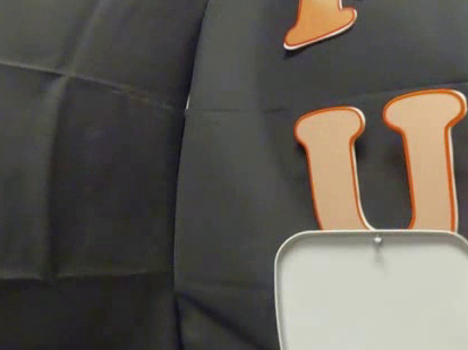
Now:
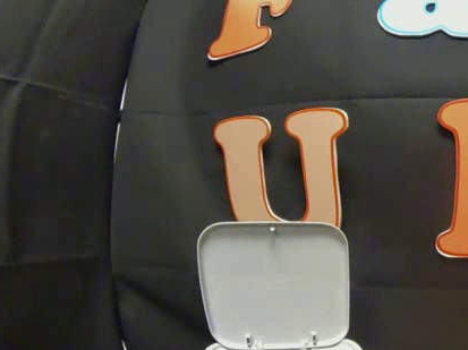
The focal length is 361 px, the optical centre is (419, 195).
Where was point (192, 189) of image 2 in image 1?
[269, 196]
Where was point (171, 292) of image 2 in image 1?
[243, 313]
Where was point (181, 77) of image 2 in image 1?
[254, 71]
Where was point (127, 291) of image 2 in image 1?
[191, 311]
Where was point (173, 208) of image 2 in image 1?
[246, 218]
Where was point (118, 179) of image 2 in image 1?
[182, 185]
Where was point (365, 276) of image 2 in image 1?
out of view
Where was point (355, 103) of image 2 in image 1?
out of view
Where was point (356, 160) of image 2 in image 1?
out of view
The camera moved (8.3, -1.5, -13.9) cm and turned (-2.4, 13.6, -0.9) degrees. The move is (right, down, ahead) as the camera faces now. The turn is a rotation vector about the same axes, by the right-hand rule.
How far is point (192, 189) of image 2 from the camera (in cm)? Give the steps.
Match in image 1: (269, 196)
Lens distortion: too large to triangulate
Depth ~ 76.3 cm
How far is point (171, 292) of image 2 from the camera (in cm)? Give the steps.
Match in image 1: (243, 313)
Lens distortion: too large to triangulate
Depth ~ 72.0 cm
